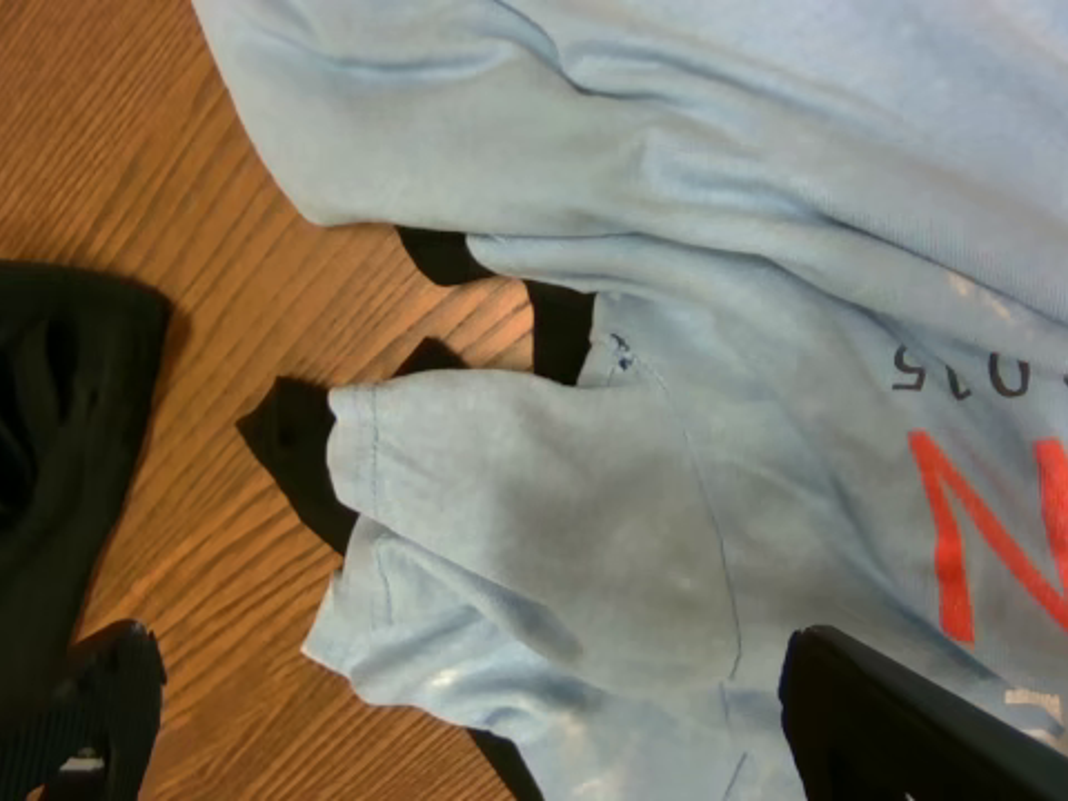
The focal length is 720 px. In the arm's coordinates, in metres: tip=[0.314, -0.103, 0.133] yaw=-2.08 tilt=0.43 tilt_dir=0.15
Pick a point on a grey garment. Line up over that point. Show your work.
Grey garment: pixel (855, 192)
Going straight down, the gripper lands at: (579, 489)
Error right in the picture: about 0.067 m
Error up in the picture: about 0.077 m
Picture right, in the arm's axes = (cos(yaw), sin(yaw)) = (cos(-2.08), sin(-2.08)) = (-0.487, -0.873)
Picture up, in the arm's axes = (-sin(yaw), cos(yaw)) = (0.873, -0.487)
Move = error right * picture right + error up * picture up = 0.067 * (-0.487, -0.873) + 0.077 * (0.873, -0.487) = (0.035, -0.096) m
Target = tip + move = (0.314, -0.103) + (0.035, -0.096) = (0.349, -0.199) m
Length of the move = sqrt(0.035^2 + (-0.096)^2) = 0.102 m
Lined up before the move (within 0.02 m)? 0.102 >= 0.02, so no
